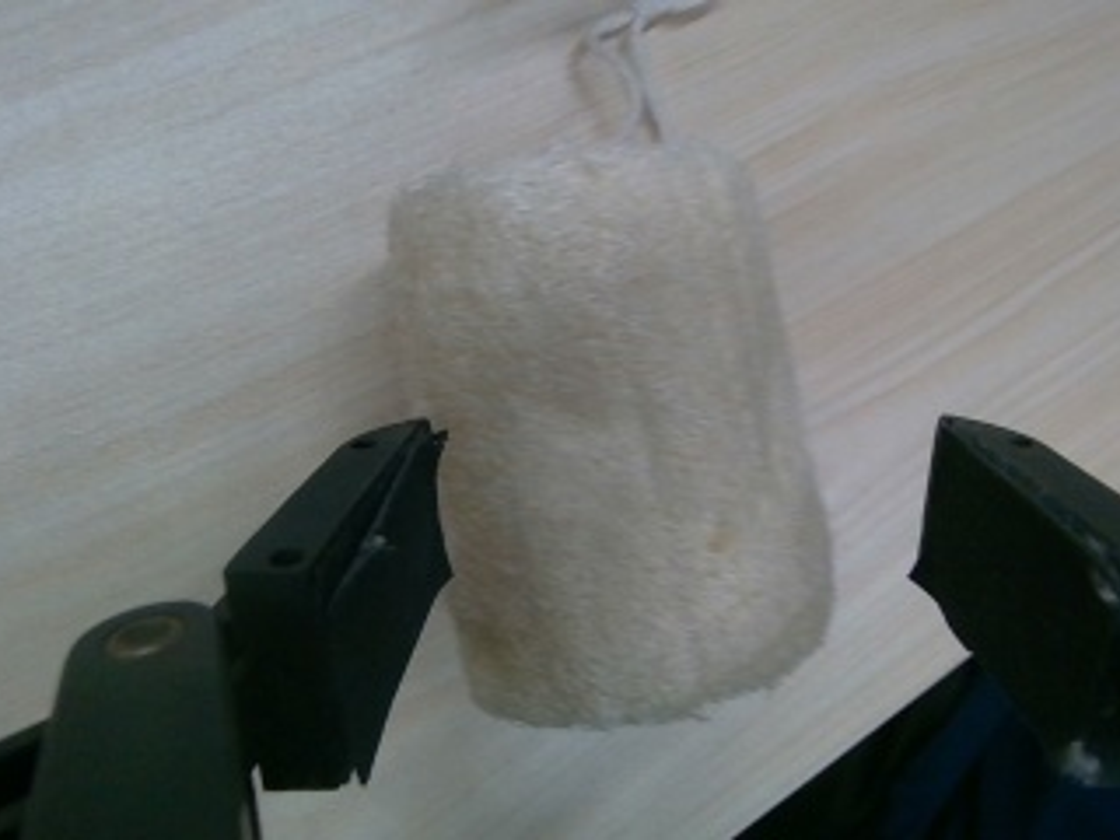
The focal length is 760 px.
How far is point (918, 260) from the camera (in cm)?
18.6
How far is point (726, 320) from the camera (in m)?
0.103
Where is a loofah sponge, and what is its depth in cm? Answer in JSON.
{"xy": [621, 439], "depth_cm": 9.9}
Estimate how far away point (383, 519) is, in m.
0.078
